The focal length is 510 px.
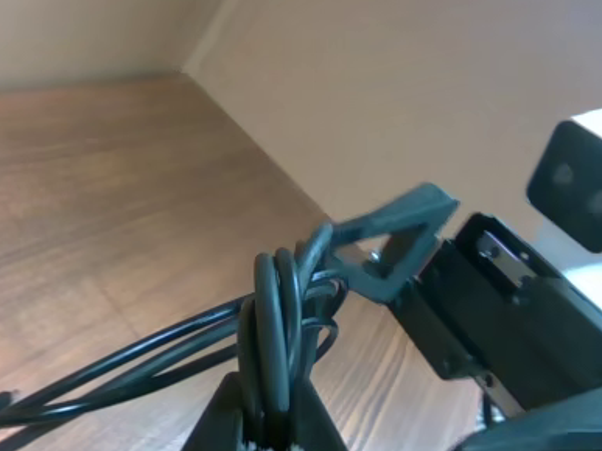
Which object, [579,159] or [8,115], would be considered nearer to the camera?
[579,159]

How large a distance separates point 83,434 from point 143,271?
205mm

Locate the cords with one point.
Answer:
(279,305)

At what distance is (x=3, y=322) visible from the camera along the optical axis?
0.452m

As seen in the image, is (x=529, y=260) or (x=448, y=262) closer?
(x=529, y=260)

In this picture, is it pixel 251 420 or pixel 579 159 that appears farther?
pixel 579 159

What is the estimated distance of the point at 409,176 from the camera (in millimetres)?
850

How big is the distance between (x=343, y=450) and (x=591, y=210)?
0.554ft

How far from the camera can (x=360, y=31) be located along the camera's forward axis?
821 mm

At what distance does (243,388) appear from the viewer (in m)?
0.084

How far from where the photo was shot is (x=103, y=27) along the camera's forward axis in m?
0.720

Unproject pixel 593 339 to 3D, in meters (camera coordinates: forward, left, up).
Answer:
(0.187, -0.105, -0.041)

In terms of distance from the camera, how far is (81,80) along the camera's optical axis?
759 millimetres

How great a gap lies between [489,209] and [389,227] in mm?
636

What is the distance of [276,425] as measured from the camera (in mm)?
82

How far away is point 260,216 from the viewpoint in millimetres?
808

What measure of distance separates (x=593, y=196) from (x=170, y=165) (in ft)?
2.118

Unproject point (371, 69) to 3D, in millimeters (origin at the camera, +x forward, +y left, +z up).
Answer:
(830, -113, 256)
